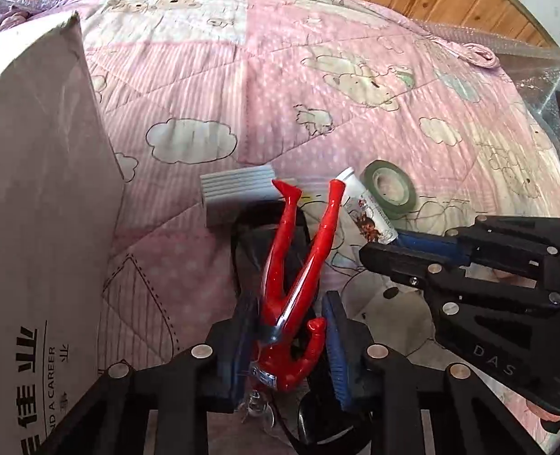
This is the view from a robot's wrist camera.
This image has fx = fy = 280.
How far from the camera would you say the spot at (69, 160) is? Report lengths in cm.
8.5 centimeters
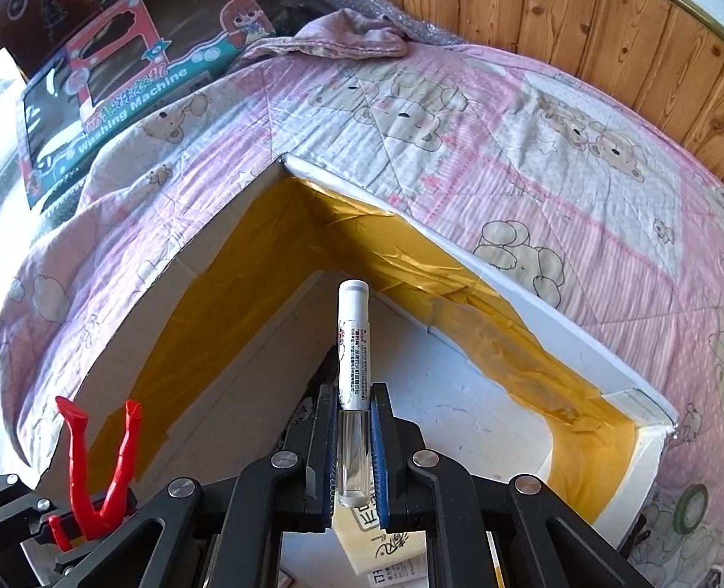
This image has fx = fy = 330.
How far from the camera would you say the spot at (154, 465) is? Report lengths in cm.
19.5 centimeters
